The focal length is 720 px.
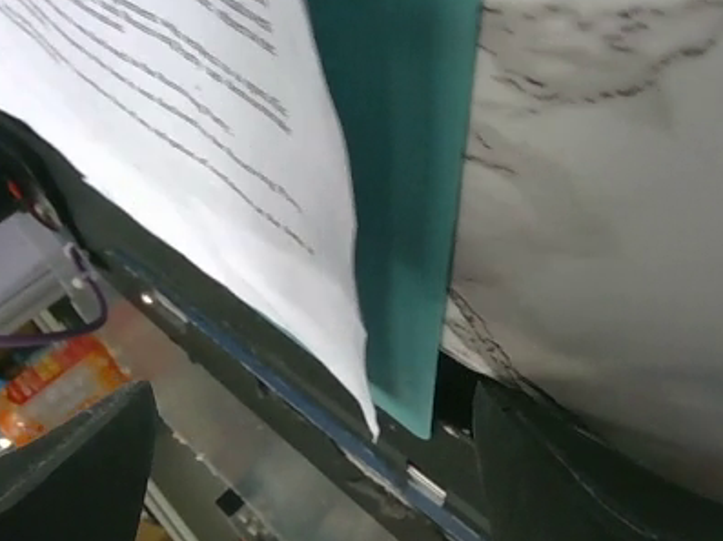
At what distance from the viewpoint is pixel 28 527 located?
8.4 cm

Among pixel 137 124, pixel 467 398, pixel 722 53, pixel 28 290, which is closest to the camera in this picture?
pixel 722 53

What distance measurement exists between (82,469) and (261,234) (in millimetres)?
84

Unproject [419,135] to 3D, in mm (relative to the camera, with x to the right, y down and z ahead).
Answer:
(8, -20, 106)

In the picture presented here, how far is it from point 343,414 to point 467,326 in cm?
12.3

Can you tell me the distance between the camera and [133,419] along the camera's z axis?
12.6cm

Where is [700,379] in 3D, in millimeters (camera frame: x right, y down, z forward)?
(44, 14, 94)

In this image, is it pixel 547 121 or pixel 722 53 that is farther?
pixel 547 121

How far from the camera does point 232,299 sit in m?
0.266

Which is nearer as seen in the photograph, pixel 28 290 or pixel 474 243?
pixel 474 243

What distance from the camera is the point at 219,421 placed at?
1.506 feet

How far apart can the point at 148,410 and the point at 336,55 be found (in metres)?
0.075

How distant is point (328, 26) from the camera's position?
0.345ft

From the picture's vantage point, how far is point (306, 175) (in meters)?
0.136

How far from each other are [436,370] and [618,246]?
3.00 inches

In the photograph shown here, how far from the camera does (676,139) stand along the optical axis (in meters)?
0.073

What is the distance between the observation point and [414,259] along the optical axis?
132mm

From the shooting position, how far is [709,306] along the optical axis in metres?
0.084

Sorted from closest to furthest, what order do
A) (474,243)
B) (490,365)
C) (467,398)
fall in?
(474,243) < (490,365) < (467,398)

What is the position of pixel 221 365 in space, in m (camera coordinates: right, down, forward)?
(-0.067, 0.045, 0.338)

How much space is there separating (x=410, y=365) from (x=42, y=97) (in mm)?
164

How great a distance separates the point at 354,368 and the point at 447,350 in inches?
1.35
